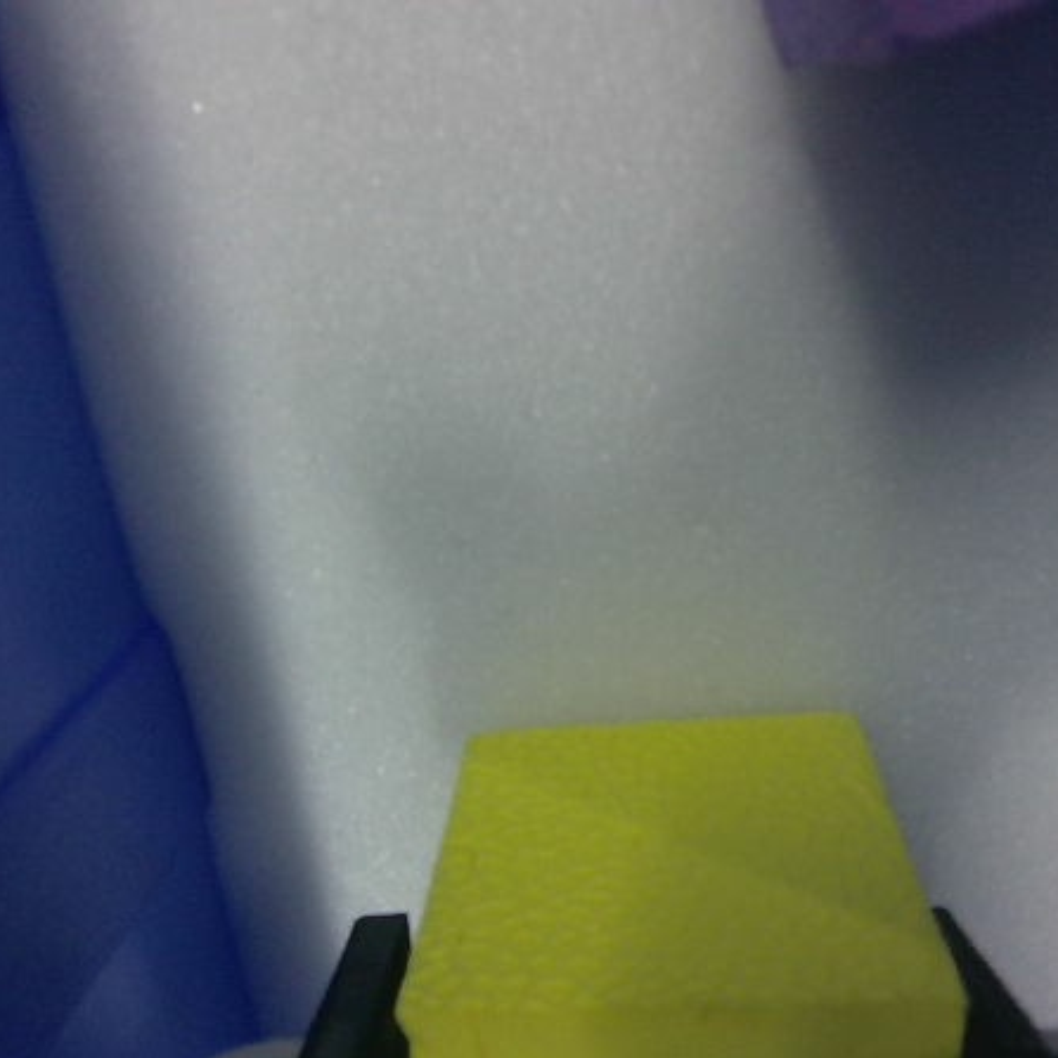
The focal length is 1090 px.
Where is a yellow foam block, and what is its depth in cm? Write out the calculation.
Position in the image: (680, 940)
Endpoints: (424, 925), (933, 925)
Size in pixels = 933 - 424 = 509 px
True size ≈ 5.7 cm
Depth = focal length × true size / size in pixels = 1090 × 5.7 / 509 = 12.2 cm
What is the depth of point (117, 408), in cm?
15.5
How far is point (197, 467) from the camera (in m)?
0.16
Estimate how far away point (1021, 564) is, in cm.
15.7
